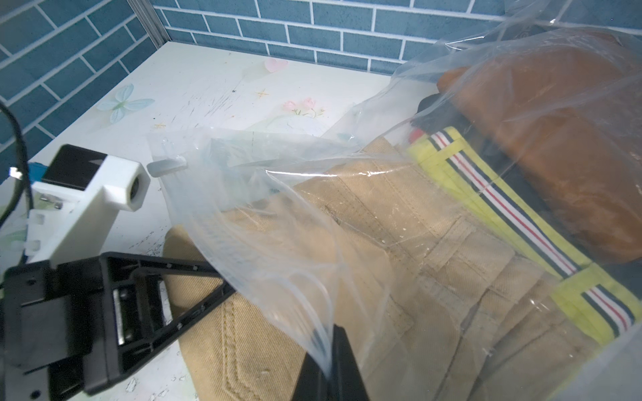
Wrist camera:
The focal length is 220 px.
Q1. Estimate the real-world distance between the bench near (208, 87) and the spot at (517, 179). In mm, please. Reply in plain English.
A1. Estimated: 544 mm.

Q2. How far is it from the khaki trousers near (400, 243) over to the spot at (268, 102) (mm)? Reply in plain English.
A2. approx 369 mm

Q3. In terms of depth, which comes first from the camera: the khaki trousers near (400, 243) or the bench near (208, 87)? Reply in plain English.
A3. The khaki trousers, it seems.

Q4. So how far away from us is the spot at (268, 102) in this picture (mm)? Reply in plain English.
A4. Maybe 441 mm.

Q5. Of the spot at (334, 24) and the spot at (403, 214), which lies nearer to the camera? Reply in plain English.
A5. The spot at (403, 214) is closer to the camera.

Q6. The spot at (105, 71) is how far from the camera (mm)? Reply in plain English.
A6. I'd estimate 514 mm.

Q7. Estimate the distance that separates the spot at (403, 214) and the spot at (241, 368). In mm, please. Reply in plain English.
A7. roughly 172 mm

